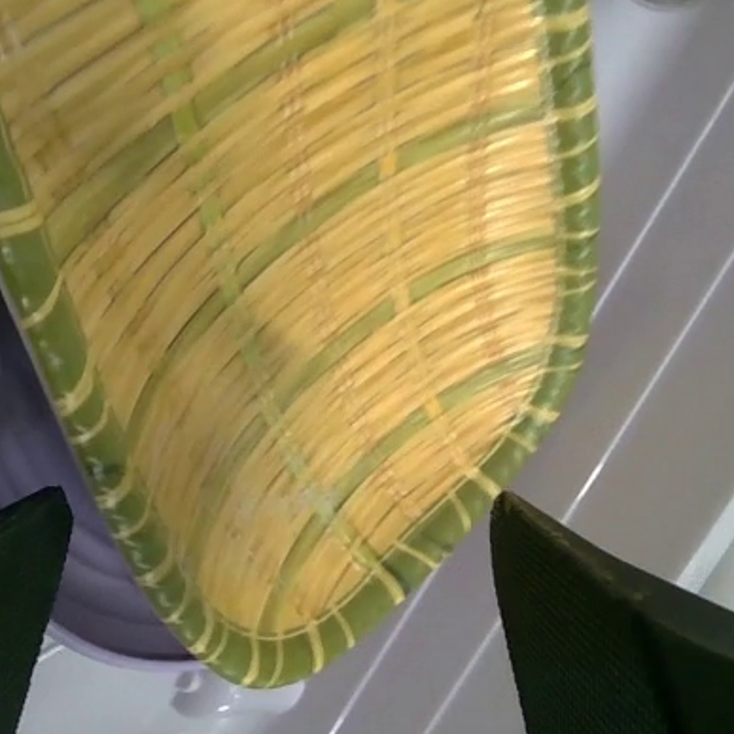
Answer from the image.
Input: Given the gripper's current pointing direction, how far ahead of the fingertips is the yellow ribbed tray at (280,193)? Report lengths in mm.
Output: Roughly 59 mm.
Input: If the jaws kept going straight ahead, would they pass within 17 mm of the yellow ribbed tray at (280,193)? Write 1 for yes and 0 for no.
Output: 0
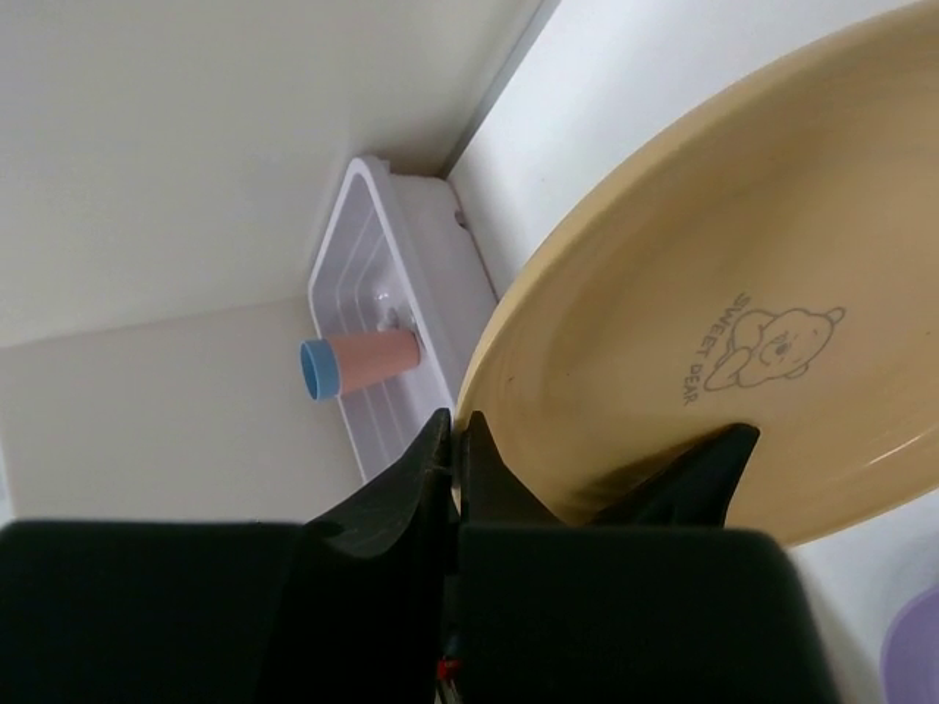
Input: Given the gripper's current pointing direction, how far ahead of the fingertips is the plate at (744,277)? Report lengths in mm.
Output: Roughly 33 mm.
